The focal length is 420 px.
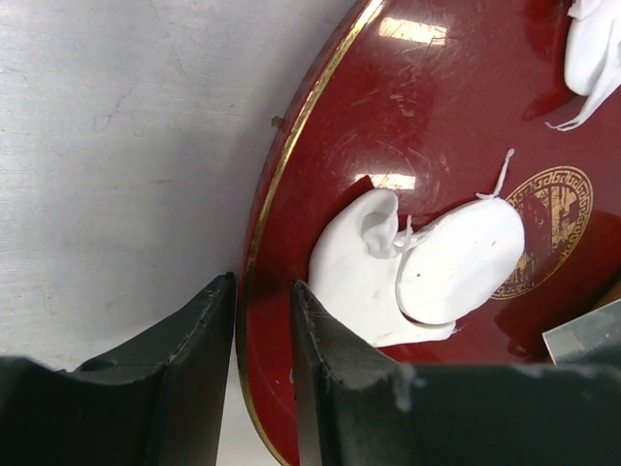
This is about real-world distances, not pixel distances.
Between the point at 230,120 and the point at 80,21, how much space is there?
1.76 inches

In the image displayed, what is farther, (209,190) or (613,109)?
(613,109)

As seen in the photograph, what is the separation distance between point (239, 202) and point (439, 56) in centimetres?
7.9

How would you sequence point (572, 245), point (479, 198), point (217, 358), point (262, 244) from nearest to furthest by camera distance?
point (217, 358) → point (262, 244) → point (479, 198) → point (572, 245)

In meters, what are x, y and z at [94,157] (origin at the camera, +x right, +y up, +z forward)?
(-0.059, 0.021, 0.110)

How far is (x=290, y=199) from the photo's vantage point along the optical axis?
13.7 cm

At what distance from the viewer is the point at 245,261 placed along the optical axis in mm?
138

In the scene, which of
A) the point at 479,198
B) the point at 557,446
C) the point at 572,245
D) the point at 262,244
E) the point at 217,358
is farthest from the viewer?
the point at 572,245

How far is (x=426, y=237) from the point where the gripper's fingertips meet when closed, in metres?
0.07

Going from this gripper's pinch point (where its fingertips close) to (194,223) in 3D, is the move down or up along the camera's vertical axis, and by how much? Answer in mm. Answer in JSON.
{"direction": "up", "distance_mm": 22}

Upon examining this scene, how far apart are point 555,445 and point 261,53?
11.3cm

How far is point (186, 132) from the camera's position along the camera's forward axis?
0.12 m

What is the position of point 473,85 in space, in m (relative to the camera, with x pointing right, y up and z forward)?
(0.055, 0.050, 0.149)

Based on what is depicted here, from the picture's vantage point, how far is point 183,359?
0.08 meters

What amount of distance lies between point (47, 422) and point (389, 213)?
131mm

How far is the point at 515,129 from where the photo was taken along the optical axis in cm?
16.7

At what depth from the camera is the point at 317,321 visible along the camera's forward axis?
3.94 inches

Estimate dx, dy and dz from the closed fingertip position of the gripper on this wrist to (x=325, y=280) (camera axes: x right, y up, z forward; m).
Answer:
(0.023, 0.002, 0.007)

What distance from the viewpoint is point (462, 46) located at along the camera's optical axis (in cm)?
14.0

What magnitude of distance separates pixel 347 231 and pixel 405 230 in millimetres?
27

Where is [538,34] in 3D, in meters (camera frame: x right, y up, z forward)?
(0.077, 0.068, 0.150)

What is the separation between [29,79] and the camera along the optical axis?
96 millimetres

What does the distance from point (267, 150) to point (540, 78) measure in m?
0.11

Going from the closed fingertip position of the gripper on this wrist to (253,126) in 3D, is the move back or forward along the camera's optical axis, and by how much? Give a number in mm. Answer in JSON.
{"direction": "back", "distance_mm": 22}

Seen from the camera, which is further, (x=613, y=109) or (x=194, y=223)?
(x=613, y=109)

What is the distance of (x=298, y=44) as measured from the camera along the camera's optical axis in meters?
0.12
